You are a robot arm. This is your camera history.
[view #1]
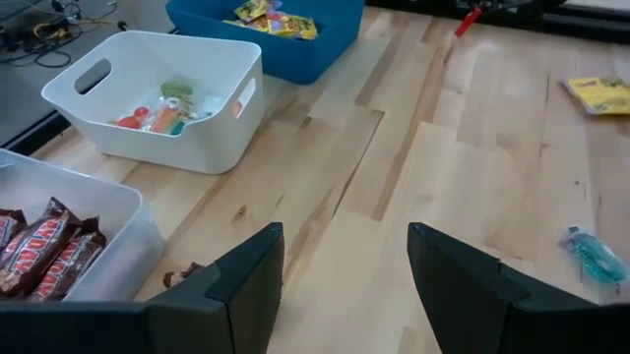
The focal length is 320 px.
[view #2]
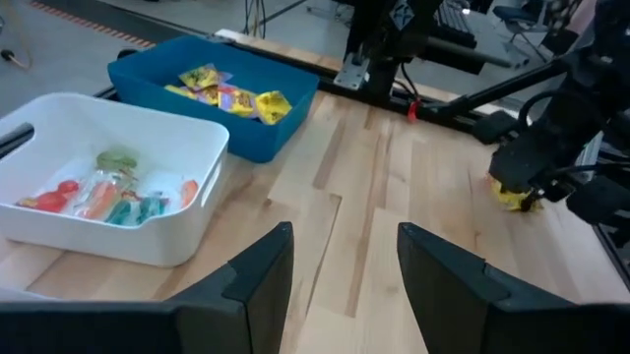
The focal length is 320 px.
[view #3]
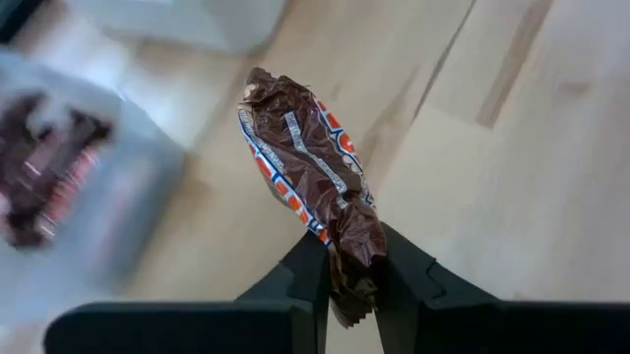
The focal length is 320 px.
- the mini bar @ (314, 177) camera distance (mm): 96
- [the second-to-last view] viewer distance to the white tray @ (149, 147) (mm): 362
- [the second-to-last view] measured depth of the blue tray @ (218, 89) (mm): 522
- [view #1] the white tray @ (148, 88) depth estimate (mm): 425
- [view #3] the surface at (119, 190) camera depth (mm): 177
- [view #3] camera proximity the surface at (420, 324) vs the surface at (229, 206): surface at (420, 324)
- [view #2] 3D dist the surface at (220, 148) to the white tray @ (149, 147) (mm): 108
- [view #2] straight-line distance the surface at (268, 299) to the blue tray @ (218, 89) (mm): 506
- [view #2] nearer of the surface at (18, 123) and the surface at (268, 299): surface at (268, 299)
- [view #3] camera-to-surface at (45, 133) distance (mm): 208
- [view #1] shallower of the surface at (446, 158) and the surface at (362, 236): surface at (362, 236)
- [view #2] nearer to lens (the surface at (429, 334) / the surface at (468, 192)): surface at (429, 334)
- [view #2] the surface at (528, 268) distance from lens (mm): 379
